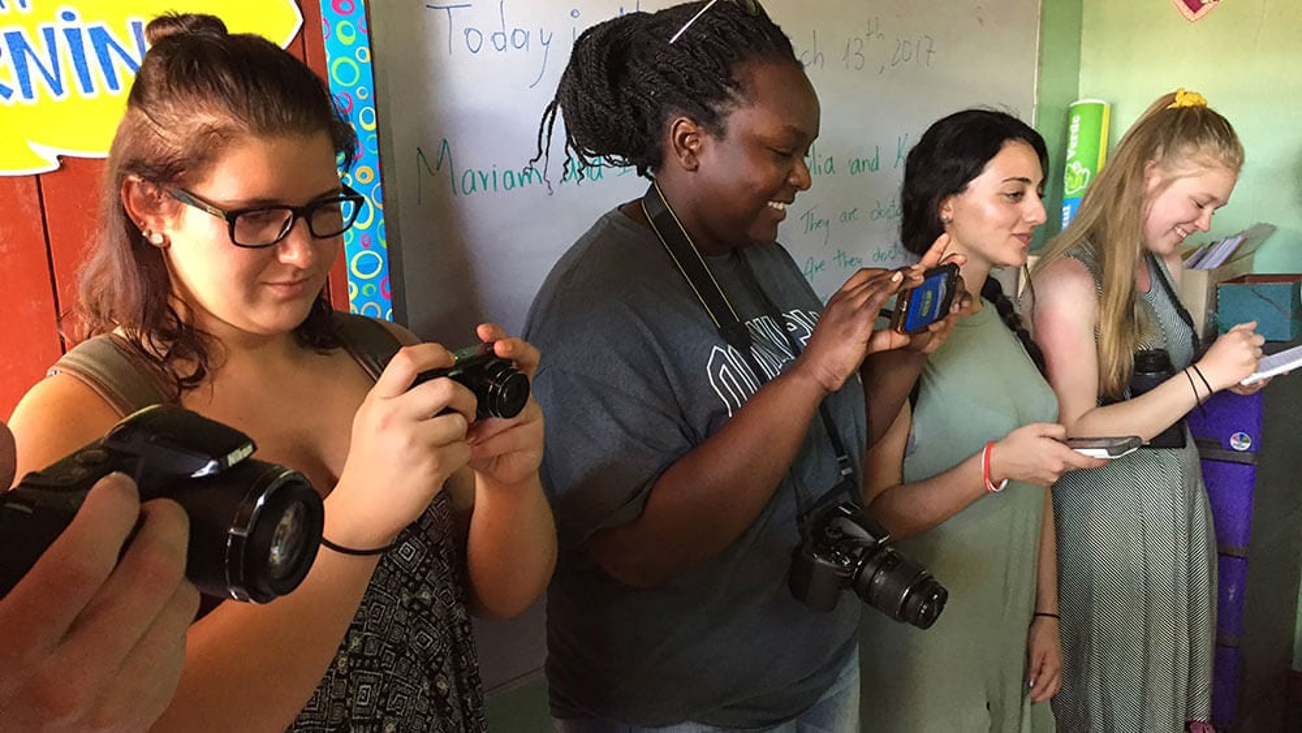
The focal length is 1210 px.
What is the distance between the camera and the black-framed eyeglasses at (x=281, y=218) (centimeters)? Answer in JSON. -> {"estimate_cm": 82}
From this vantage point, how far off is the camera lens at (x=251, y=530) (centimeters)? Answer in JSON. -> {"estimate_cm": 59}
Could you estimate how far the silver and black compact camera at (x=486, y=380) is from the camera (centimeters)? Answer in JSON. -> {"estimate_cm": 81}
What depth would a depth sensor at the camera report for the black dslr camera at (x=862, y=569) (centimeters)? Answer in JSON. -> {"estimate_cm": 107}
